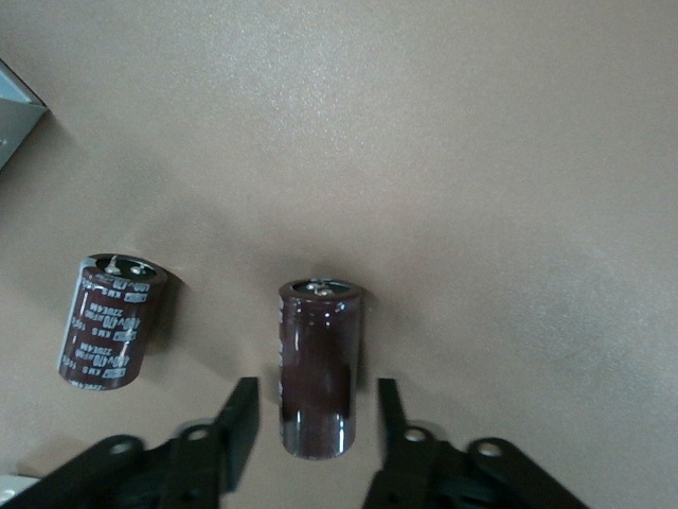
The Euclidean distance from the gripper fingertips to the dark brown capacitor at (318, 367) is 38 millimetres.
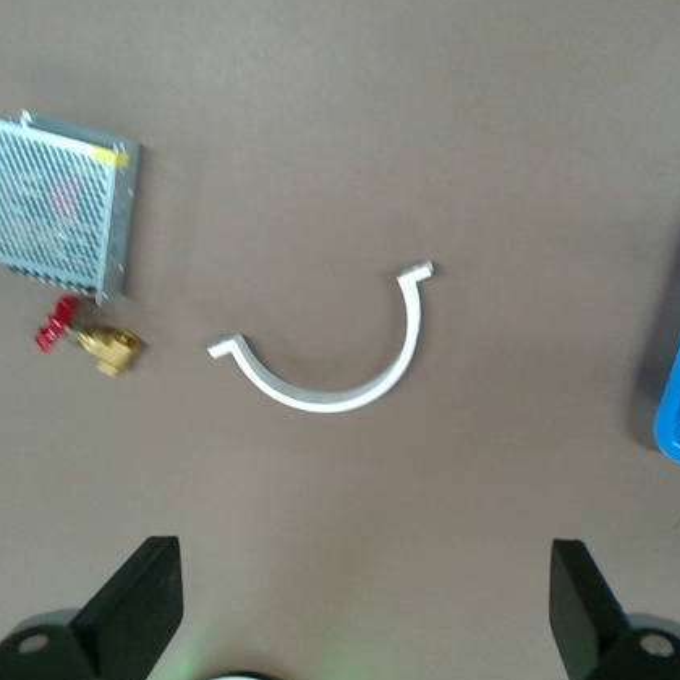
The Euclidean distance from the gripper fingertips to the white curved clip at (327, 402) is 378 millimetres.
